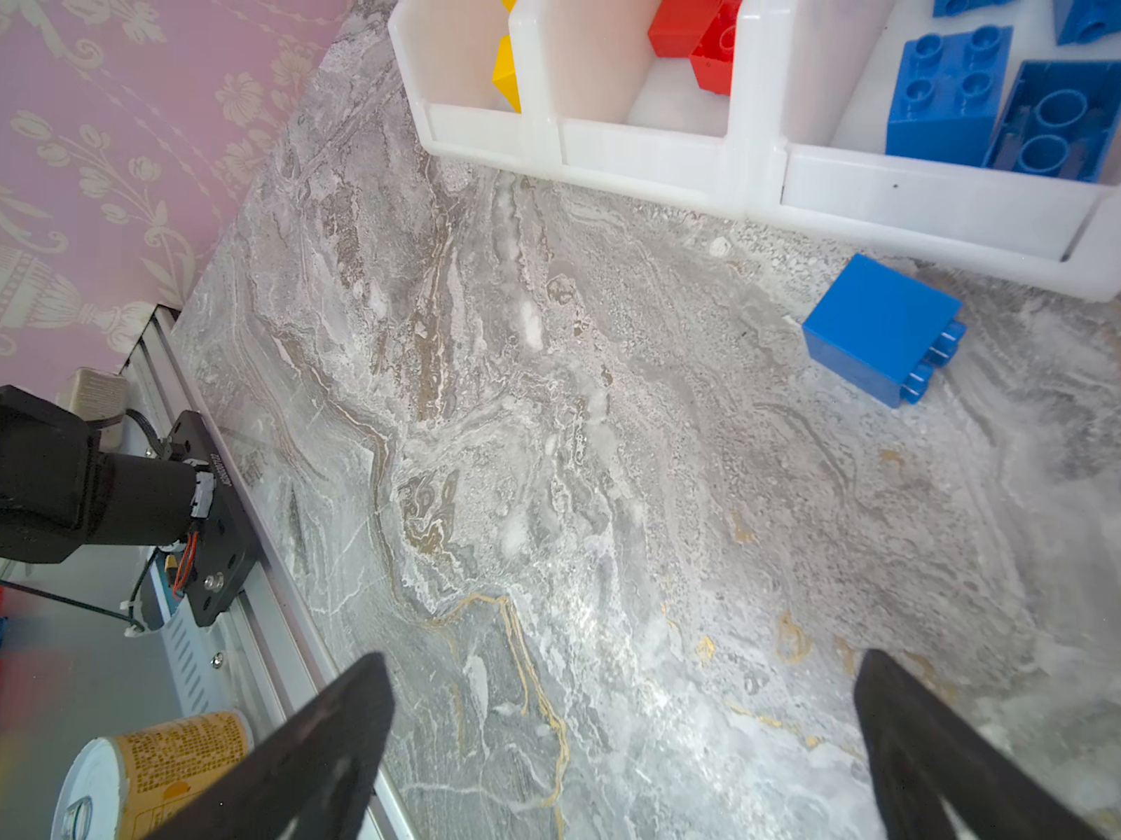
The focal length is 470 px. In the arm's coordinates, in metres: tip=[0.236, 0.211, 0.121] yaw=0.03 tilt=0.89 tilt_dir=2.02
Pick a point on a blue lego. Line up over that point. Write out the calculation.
Blue lego: at (1066, 103)
Going straight down, the gripper lands at: (738, 628)
Gap right in the image ≈ 0.132 m
Gap up in the image ≈ 0.160 m
Image right, in the arm's axes = (cos(yaw), sin(yaw)) = (cos(0.03), sin(0.03)) = (1.000, 0.030)
Image up, in the arm's axes = (-sin(yaw), cos(yaw)) = (-0.030, 1.000)
Move = gap right × image right + gap up × image up = 0.132 × (1.000, 0.030) + 0.160 × (-0.030, 1.000) = (0.127, 0.164) m
Goal = tip + move = (0.236, 0.211) + (0.127, 0.164) = (0.363, 0.375) m
Distance to move = √(0.127² + 0.164²) = 0.207 m
Lined up before the move (within 0.02 m)? 0.207 ≥ 0.02, so no
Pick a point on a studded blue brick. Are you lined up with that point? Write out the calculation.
Studded blue brick: at (948, 82)
Going straight down, the gripper lands at: (738, 628)
Gap right in the image ≈ 0.096 m
Gap up in the image ≈ 0.166 m
Image right, in the arm's axes = (cos(yaw), sin(yaw)) = (cos(0.03), sin(0.03)) = (1.000, 0.030)
Image up, in the arm's axes = (-sin(yaw), cos(yaw)) = (-0.030, 1.000)
Move = gap right × image right + gap up × image up = 0.096 × (1.000, 0.030) + 0.166 × (-0.030, 1.000) = (0.091, 0.169) m
Goal = tip + move = (0.236, 0.211) + (0.091, 0.169) = (0.327, 0.380) m
Distance to move = √(0.091² + 0.169²) = 0.192 m
Lined up (within 0.02 m)? 0.192 ≥ 0.02, so no
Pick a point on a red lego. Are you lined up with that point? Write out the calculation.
Red lego: at (710, 59)
Going straight down, the gripper lands at: (738, 628)
Gap right in the image ≈ 0.014 m, after correcting for the viewing angle (in raw pixels, the point is left of the landing spot)
Gap up in the image ≈ 0.245 m
Image right, in the arm's axes = (cos(yaw), sin(yaw)) = (cos(0.03), sin(0.03)) = (1.000, 0.030)
Image up, in the arm's axes = (-sin(yaw), cos(yaw)) = (-0.030, 1.000)
Move = gap right × image right + gap up × image up = 0.014 × (1.000, 0.030) + 0.245 × (-0.030, 1.000) = (0.007, 0.245) m
Goal = tip + move = (0.236, 0.211) + (0.007, 0.245) = (0.243, 0.456) m
Distance to move = √(0.007² + 0.245²) = 0.245 m
Lined up (within 0.02 m)? 0.245 ≥ 0.02, so no
